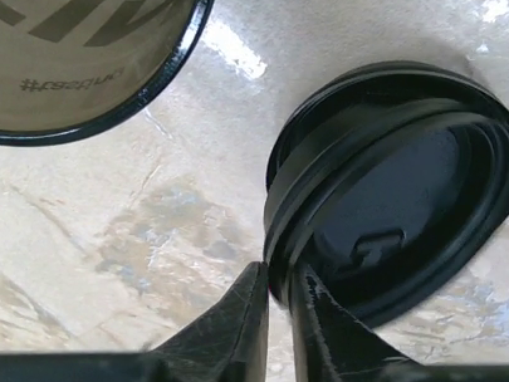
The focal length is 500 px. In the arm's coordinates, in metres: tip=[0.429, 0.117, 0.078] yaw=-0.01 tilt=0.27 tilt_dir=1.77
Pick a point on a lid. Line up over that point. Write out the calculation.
Lid: pixel (401, 192)
Going straight down, the gripper lands at: (280, 265)
Gap right in the picture ≈ 0.041 m
Gap up in the picture ≈ 0.003 m
Picture right, in the arm's axes = (cos(yaw), sin(yaw)) = (cos(-0.01), sin(-0.01)) = (1.000, -0.010)
Picture up, in the arm's axes = (-sin(yaw), cos(yaw)) = (0.010, 1.000)
Move = gap right × picture right + gap up × picture up = 0.041 × (1.000, -0.010) + 0.003 × (0.010, 1.000) = (0.041, 0.003) m
Target = tip + move = (0.429, 0.117) + (0.041, 0.003) = (0.470, 0.120) m
Length of the move = √(0.041² + 0.003²) = 0.041 m
Lined up to begin with (within 0.02 m)? 0.041 ≥ 0.02, so no
